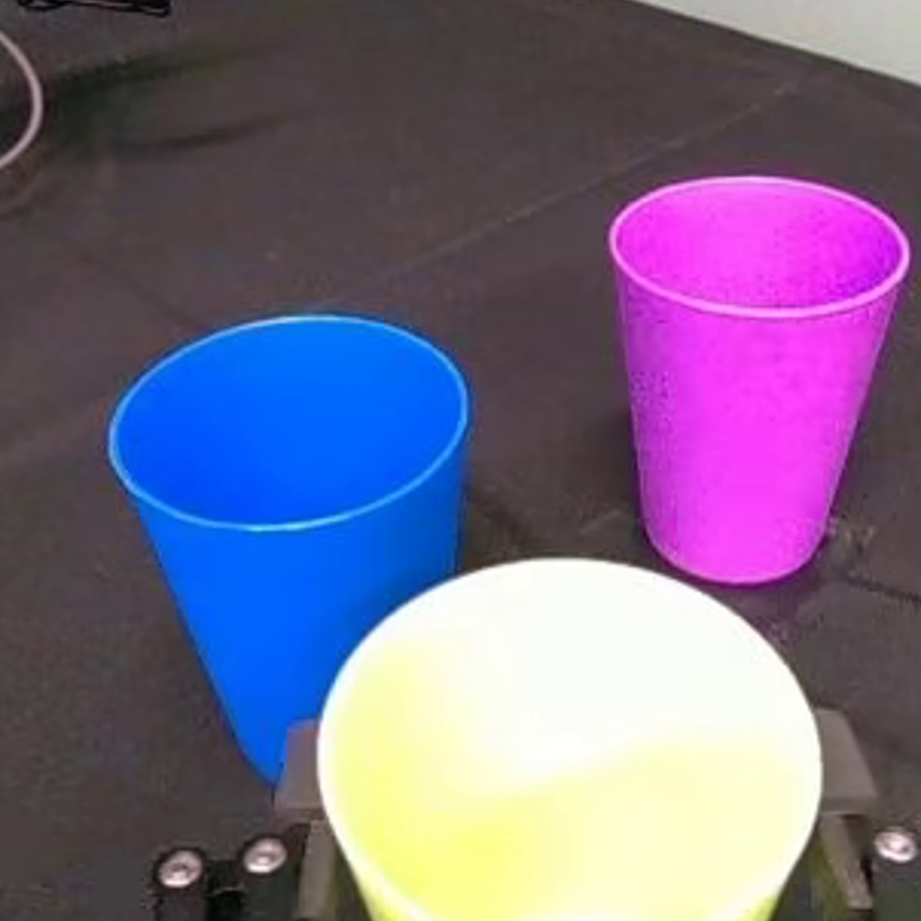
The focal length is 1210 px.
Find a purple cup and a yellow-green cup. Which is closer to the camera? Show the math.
Purple cup: at (757, 282), depth ≈ 30.2 cm
Yellow-green cup: at (574, 754), depth ≈ 18.3 cm
Depths: 18.3 < 30.2
Answer: yellow-green cup
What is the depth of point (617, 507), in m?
0.31
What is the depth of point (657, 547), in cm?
29.6
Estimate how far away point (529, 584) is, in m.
0.17
